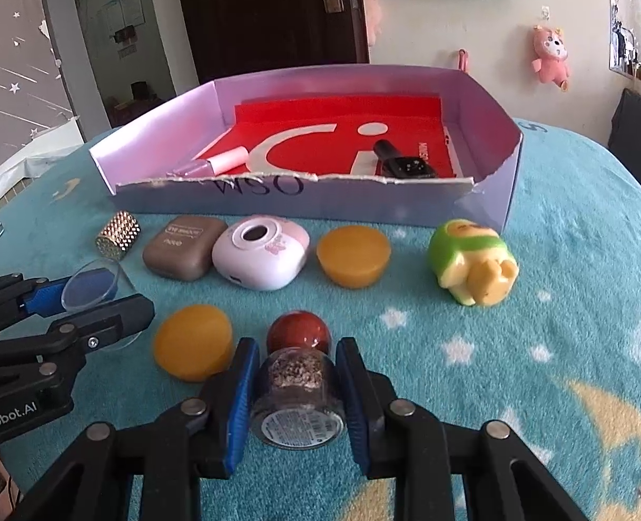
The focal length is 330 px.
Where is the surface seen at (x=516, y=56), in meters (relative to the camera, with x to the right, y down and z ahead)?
(0.766, -0.770, 0.877)

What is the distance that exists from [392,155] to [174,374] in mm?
206

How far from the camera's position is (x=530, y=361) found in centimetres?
11.7

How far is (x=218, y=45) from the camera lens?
1050mm

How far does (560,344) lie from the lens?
120mm

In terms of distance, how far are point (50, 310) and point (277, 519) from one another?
15.6 centimetres

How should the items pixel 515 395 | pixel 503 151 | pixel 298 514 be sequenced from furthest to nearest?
pixel 503 151 > pixel 515 395 > pixel 298 514

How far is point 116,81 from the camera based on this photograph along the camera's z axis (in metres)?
3.457

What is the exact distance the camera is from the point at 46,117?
515mm

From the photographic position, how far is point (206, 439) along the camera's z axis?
6.5cm

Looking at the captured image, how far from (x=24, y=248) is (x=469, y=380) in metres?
0.409

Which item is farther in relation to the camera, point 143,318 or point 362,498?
point 143,318

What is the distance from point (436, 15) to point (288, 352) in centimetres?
130.0

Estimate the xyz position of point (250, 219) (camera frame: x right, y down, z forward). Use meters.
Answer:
(-0.039, -0.023, 0.177)

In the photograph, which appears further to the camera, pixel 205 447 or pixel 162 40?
pixel 162 40

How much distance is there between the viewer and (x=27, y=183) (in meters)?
0.499

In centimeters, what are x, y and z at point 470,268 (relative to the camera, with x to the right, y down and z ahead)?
(6.6, 0.3, 13.1)

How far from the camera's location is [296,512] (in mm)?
86

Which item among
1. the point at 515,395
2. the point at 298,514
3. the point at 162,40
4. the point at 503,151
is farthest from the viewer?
the point at 162,40

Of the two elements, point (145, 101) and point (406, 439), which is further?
point (145, 101)

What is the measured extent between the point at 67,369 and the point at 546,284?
0.749 ft

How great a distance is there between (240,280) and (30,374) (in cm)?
11.0

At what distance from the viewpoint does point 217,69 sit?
1.142m
